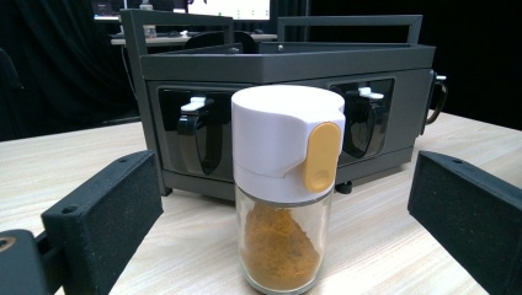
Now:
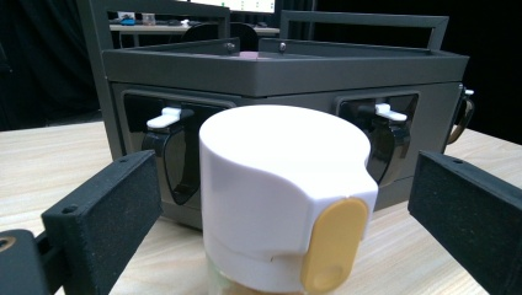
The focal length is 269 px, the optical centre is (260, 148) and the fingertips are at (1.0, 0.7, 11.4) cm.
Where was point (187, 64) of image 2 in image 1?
[209, 62]
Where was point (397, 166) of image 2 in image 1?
[378, 140]
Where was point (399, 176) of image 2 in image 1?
[382, 149]
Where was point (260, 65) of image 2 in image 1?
[266, 59]
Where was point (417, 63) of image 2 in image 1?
[392, 53]
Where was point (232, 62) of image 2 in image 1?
[243, 58]
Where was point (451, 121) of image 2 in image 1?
[426, 102]
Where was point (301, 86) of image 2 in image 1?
[298, 74]
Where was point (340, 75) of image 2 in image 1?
[329, 65]
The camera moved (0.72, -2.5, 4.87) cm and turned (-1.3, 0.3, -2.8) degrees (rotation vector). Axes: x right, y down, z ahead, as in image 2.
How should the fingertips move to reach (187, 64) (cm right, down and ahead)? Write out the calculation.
Match in image 1: (209, 62)
Lens distortion: small
With the camera's turn undone = (209, 62) rotated by (1.3, -0.3, 2.8) degrees = (212, 53)
Parallax in x = 212 - 187 = 25 px
Pixels from centre = 212 - 260 = -48 px
Depth = (focal length × move right - pixels from centre × move ahead) / parallax = (269 × 0.72 - (-48) × 4.87) / 25 = (193.68 - (-233.76)) / 25 = 427.44 / 25 = 17.1 cm
Right of the camera = (x - centre x) × depth / focal length = (187 - 260) × 17.1 / 269 = -4.6 cm
Down from the camera = (y - centre y) × depth / focal length = (64 - 148) × 17.1 / 269 = -5.3 cm
Offset = (right, down, depth) - fingertips = (-4.6, -5.3, 17.1) - (1.0, 0.7, 11.4) = (-5.6, -6.0, 5.7) cm
Is that point where the fingertips would close? no
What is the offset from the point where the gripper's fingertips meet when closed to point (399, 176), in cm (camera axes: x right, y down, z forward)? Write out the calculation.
Match in image 1: (382, 149)
Lens distortion: small
With the camera's turn undone = (382, 149) rotated by (1.3, -0.3, 2.8) degrees = (380, 149)
Parallax in y = 149 - 176 = -27 px
Pixels from centre = 149 - 148 = 1 px
Depth = (focal length × move down - pixels from centre × move ahead) / parallax = (269 × (-2.5) - 1 × 4.87) / (-27) = (-672.5 - 4.87) / (-27) = -677.37 / (-27) = 25.1 cm
Right of the camera ≈ 13.1 cm
Down from the camera ≈ 2.7 cm
Offset = (right, down, depth) - fingertips = (13.1, 2.7, 25.1) - (1.0, 0.7, 11.4) = (12.1, 2.0, 13.7) cm
Is that point where the fingertips would close? no
